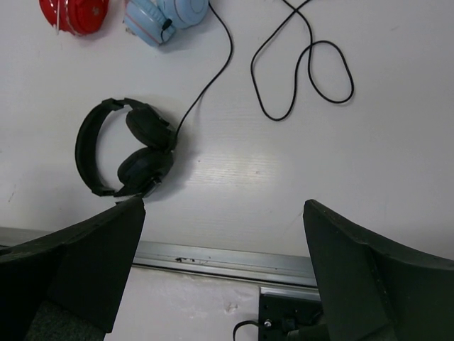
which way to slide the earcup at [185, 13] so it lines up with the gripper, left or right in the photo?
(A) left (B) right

B

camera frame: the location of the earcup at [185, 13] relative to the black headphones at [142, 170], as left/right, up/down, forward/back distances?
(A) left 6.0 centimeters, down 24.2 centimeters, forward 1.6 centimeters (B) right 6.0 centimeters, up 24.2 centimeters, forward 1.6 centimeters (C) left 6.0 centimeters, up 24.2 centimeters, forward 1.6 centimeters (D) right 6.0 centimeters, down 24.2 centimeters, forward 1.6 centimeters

B

